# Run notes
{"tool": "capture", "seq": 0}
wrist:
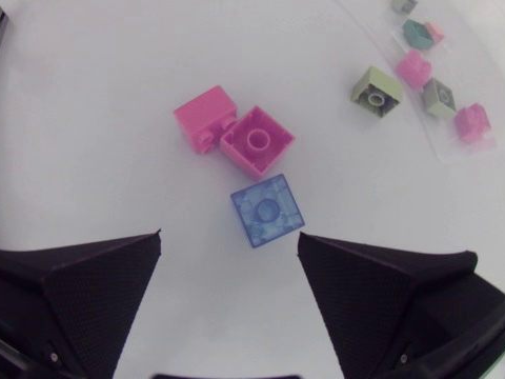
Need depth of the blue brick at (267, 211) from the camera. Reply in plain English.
Looks like 13 cm.
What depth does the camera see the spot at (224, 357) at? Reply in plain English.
Around 13 cm.
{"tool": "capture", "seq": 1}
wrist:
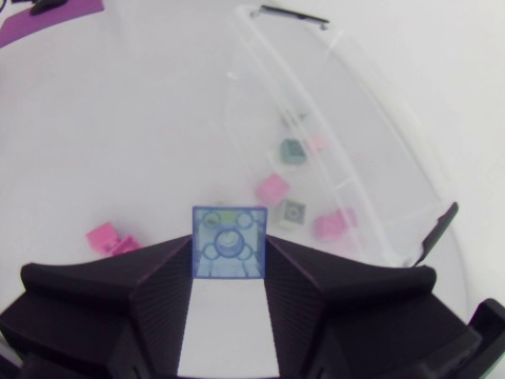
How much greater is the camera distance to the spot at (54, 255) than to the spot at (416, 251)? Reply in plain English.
6 cm.
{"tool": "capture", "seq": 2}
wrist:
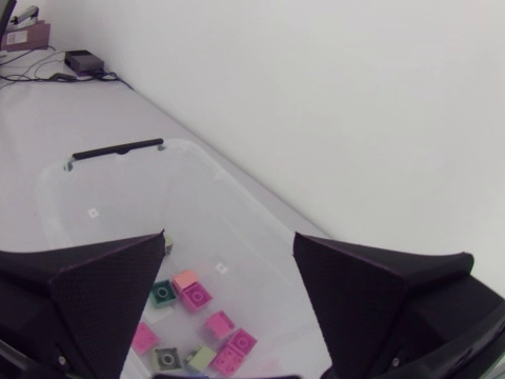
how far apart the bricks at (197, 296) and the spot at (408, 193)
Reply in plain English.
That's roughly 44 cm.
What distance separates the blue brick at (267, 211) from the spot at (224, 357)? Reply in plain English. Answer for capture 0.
It's about 10 cm.
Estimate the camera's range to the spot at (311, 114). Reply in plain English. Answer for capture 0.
The spot at (311, 114) sits about 17 cm away.
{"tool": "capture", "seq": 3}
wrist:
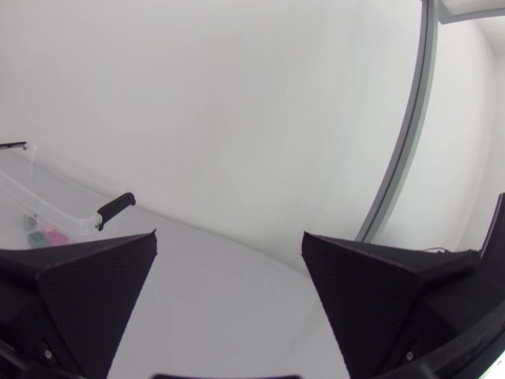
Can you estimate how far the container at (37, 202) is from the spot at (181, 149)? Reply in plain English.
About 52 cm.
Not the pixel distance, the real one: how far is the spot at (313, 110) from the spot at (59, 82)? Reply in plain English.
About 87 cm, straight-line.
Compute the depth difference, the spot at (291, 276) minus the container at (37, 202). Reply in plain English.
Just about 50 cm.
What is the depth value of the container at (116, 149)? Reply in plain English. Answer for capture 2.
Estimated at 21 cm.
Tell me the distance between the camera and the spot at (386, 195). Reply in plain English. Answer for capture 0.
Around 16 cm.
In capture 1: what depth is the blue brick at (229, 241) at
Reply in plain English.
Somewhere near 10 cm.
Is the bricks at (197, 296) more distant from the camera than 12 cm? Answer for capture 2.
Yes.
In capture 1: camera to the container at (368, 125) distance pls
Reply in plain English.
Somewhere near 29 cm.
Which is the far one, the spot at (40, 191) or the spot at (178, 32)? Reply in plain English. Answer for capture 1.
The spot at (178, 32) is the more distant one.
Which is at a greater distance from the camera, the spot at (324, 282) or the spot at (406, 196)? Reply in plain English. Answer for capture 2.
It's the spot at (406, 196).
